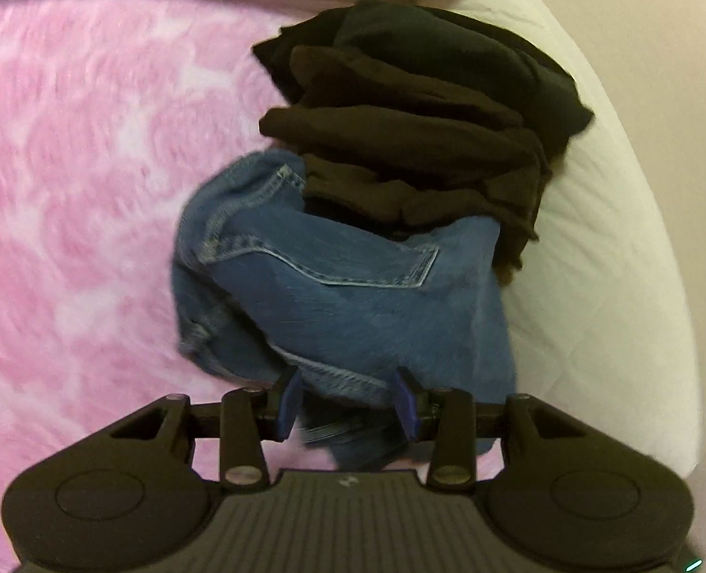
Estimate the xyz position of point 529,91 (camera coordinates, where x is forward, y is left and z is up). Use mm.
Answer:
(292, -181, 199)

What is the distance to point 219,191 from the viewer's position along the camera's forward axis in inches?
9.49

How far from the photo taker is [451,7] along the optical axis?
46.0cm

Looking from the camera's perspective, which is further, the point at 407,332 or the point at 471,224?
the point at 471,224

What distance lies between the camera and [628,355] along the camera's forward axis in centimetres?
32.8

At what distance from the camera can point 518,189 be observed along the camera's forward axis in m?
0.312

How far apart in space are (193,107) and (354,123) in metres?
0.202

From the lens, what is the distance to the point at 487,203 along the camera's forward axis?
31.6 centimetres

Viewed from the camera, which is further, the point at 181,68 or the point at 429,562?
the point at 181,68

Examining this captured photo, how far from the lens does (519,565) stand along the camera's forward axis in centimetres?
3.7

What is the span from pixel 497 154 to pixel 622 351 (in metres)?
0.274

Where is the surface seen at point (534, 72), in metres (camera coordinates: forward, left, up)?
(0.279, -0.185, 0.217)

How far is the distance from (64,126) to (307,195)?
0.305m

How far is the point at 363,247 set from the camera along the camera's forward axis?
224 mm

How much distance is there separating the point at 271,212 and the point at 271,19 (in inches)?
17.39

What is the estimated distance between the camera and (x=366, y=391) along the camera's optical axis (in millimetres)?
171

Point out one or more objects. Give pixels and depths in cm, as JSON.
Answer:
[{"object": "pink floral fleece blanket", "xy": [69, 199], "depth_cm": 25.6}, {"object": "pale quilted comforter", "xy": [603, 252], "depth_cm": 34.7}]

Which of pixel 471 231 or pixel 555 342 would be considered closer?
pixel 471 231
